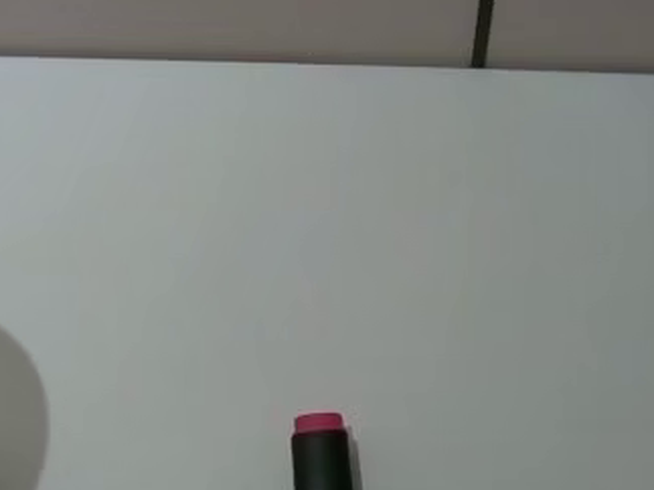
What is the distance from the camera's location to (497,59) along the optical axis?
0.848 ft

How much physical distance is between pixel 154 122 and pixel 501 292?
0.389ft

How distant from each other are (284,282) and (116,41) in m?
0.114

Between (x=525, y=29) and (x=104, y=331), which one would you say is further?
(x=525, y=29)

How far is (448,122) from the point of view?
0.243m

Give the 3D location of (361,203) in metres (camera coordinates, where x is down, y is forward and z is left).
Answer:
(-0.011, 0.230, -0.010)

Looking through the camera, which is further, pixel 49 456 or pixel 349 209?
pixel 349 209

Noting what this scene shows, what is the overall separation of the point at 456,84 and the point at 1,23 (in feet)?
0.509

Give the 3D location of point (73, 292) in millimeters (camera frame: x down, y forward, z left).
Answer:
(13, 221, 71)

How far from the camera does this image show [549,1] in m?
0.238

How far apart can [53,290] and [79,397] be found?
35 mm

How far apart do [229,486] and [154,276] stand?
65 mm

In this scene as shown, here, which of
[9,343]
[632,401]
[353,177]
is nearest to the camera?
[632,401]

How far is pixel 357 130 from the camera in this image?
0.243 meters

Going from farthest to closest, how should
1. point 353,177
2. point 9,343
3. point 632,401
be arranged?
point 353,177 > point 9,343 > point 632,401

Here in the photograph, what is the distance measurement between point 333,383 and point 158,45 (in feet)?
0.452

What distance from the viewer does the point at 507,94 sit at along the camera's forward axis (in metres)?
0.246

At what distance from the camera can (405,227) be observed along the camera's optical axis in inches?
8.83

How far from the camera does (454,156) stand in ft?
0.773

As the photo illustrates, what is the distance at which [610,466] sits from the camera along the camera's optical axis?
0.183 m

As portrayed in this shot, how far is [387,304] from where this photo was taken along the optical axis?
0.212 metres

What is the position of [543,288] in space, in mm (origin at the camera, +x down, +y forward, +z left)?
(12, 211, -57)

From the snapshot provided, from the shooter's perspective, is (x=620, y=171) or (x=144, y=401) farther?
(x=620, y=171)
